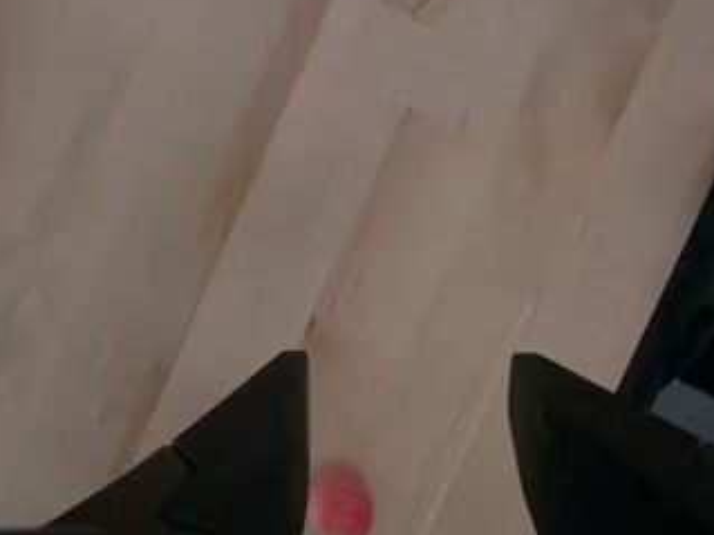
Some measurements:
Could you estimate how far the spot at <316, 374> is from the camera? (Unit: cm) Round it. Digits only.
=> 32
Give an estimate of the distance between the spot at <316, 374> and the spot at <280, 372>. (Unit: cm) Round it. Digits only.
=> 23
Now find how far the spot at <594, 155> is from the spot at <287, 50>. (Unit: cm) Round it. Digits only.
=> 15
